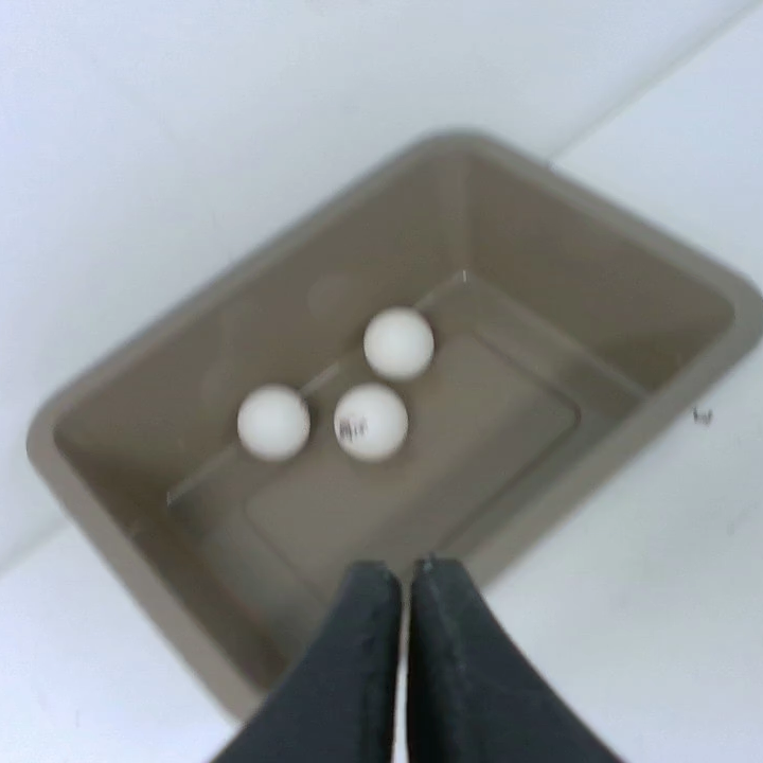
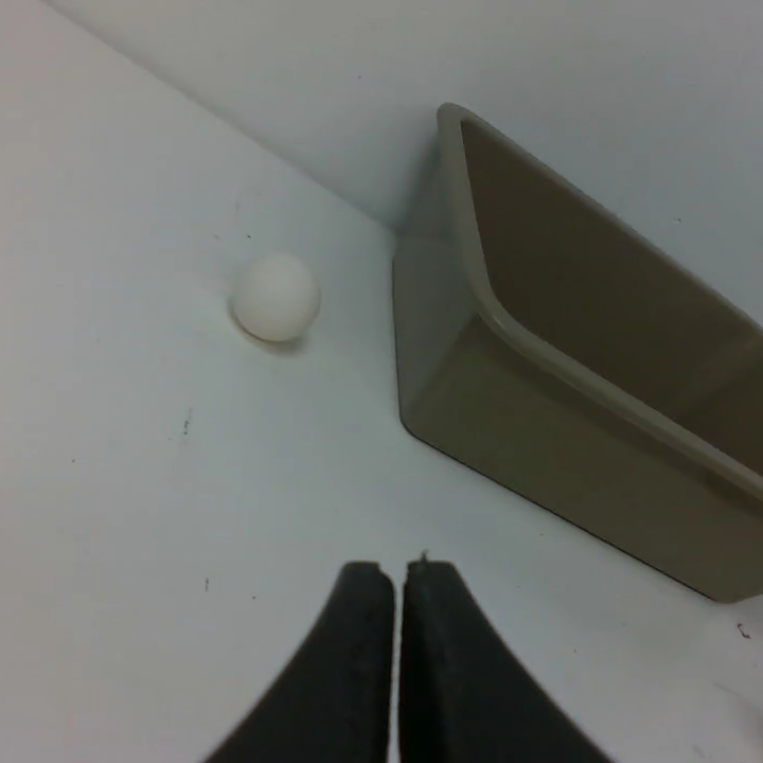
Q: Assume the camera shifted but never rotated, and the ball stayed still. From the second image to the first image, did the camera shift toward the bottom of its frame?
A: no
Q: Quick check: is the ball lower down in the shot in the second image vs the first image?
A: no
